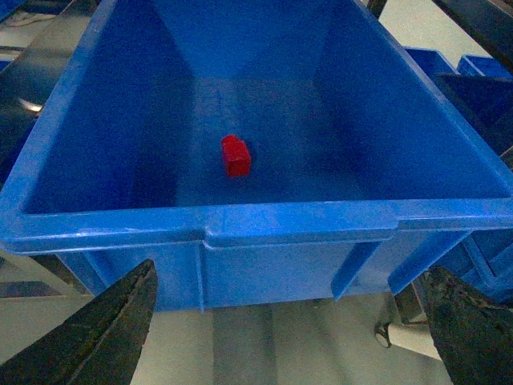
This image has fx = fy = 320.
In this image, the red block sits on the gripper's left.
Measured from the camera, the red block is 429mm away.
